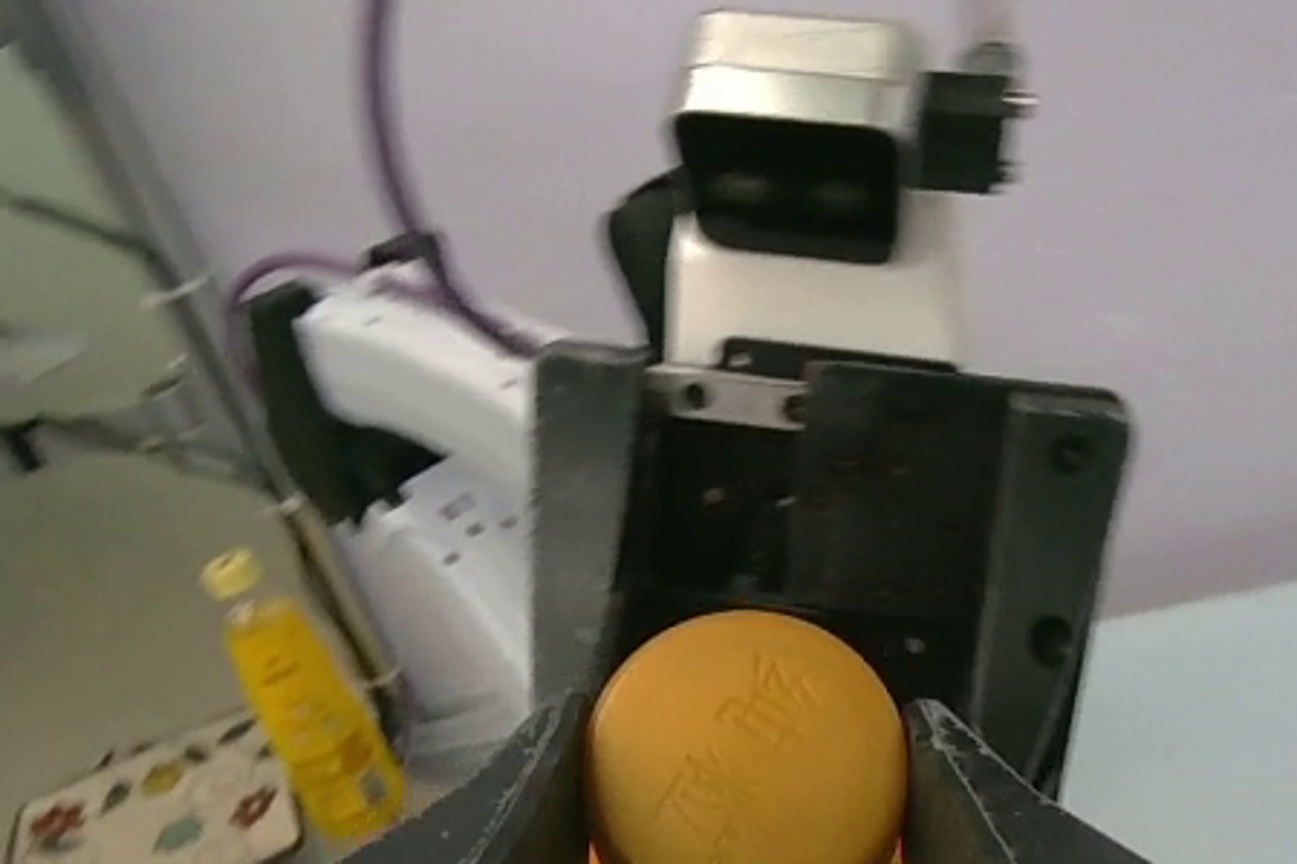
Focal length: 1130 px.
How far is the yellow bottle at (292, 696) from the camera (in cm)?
71.8
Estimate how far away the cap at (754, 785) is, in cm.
12.9
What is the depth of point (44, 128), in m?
0.645
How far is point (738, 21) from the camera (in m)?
0.192
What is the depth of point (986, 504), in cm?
20.4
